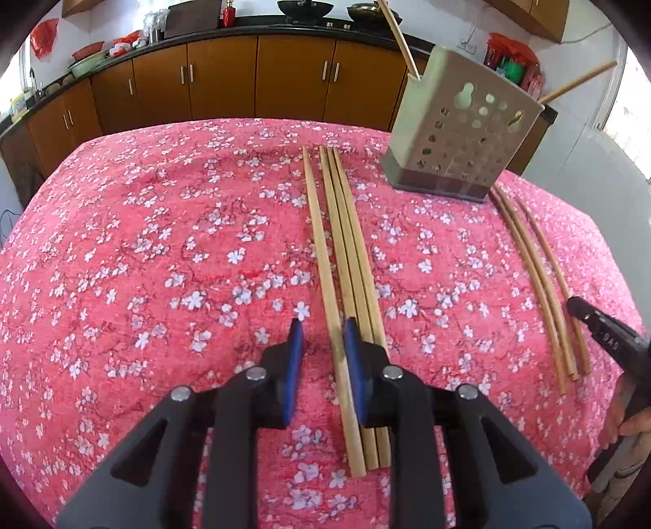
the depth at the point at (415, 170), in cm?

Close to 21.0 cm.

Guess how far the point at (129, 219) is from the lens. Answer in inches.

Around 6.2 in.

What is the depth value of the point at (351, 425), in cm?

Roughly 10.2 cm.

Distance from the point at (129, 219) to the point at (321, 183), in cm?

Best guess: 16.9 cm.

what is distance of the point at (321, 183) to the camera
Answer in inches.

Depth: 8.2 in.

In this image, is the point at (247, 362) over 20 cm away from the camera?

No

